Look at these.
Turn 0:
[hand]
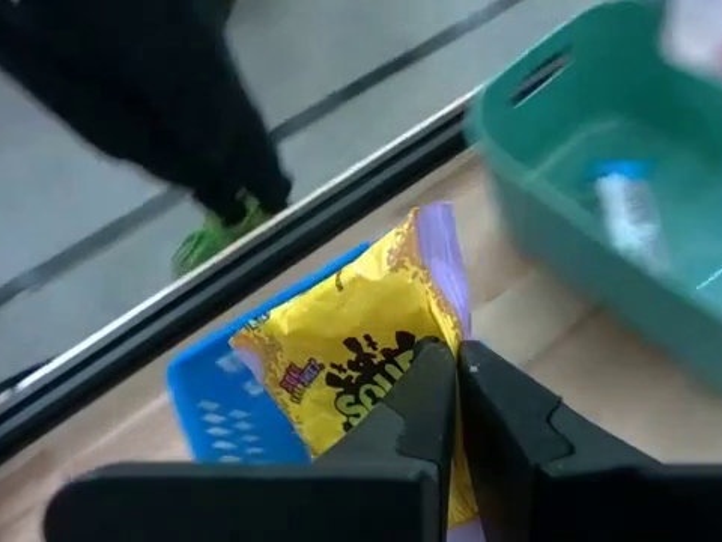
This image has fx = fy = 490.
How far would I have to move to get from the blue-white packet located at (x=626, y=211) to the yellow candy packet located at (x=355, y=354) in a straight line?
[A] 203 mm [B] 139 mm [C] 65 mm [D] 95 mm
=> [A] 203 mm
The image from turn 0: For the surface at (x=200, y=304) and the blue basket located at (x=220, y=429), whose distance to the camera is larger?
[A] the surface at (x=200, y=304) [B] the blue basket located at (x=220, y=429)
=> [A] the surface at (x=200, y=304)
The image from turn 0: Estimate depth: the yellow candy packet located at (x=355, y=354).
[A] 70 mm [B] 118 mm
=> [B] 118 mm
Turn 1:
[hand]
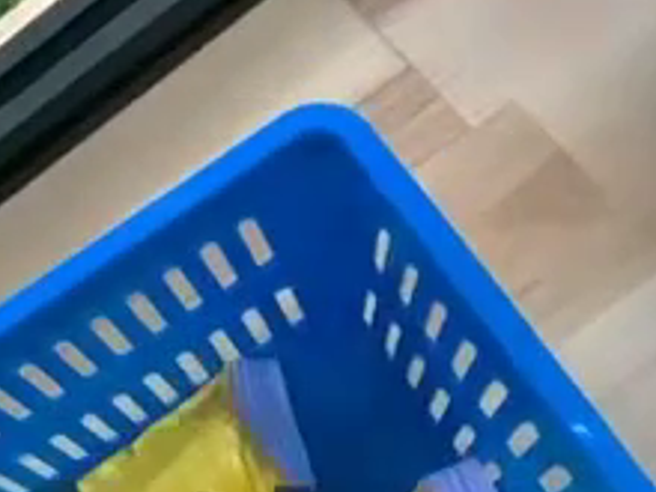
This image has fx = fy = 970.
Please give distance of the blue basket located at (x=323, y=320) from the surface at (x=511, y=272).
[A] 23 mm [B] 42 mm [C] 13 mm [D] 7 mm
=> [B] 42 mm
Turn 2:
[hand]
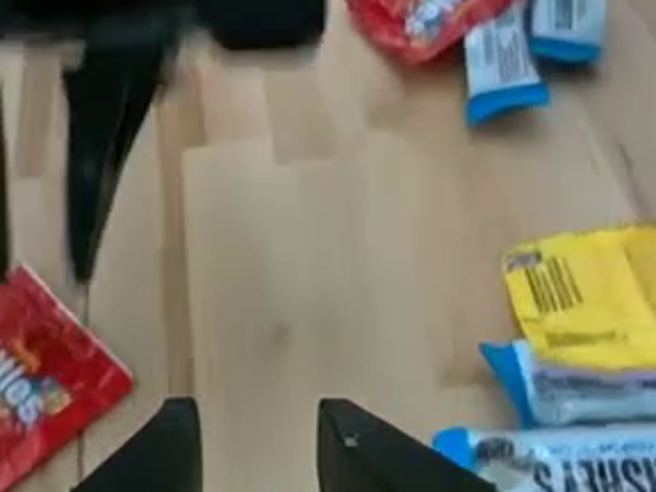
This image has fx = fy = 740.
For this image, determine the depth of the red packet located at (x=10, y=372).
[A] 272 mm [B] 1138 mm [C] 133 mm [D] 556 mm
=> [A] 272 mm
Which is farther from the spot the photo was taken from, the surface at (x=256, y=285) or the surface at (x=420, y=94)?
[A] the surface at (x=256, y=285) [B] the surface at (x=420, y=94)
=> [B] the surface at (x=420, y=94)
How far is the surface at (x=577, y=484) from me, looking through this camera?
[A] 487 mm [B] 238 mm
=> [B] 238 mm
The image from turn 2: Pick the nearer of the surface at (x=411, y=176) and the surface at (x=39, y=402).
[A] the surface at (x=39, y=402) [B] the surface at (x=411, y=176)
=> [A] the surface at (x=39, y=402)
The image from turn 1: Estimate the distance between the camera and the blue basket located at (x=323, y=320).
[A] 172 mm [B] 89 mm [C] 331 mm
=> [A] 172 mm
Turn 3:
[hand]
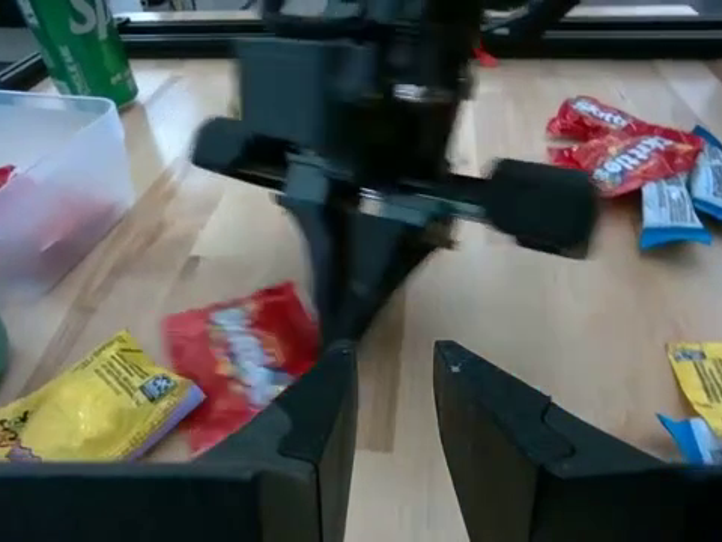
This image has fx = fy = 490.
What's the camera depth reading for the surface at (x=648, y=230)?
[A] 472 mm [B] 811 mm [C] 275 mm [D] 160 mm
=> [C] 275 mm
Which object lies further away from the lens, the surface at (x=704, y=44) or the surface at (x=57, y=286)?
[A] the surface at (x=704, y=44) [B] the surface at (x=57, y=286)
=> [A] the surface at (x=704, y=44)
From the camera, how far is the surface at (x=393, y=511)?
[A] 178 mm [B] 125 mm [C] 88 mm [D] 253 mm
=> [A] 178 mm
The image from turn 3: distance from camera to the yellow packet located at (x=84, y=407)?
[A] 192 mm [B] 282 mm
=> [A] 192 mm
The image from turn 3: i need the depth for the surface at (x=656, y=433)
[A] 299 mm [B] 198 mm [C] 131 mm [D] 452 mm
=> [B] 198 mm
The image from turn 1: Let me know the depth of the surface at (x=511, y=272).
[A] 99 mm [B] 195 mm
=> [B] 195 mm
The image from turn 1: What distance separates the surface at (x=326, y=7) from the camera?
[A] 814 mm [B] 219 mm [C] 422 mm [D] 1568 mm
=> [B] 219 mm
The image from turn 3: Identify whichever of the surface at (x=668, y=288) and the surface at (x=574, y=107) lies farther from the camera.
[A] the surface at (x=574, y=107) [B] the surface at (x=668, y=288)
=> [A] the surface at (x=574, y=107)
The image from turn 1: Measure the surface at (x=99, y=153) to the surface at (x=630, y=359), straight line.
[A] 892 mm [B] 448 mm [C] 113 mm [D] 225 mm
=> [C] 113 mm
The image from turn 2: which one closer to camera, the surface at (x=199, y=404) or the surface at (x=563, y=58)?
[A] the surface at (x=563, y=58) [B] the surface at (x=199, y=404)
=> [B] the surface at (x=199, y=404)
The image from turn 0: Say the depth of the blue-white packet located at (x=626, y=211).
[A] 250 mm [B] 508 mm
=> [A] 250 mm
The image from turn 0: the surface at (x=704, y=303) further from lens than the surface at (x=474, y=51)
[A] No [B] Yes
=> [A] No
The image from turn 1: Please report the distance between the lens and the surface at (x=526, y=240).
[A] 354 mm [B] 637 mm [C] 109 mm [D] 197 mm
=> [D] 197 mm
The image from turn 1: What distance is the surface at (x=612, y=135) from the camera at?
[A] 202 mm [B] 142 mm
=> [A] 202 mm
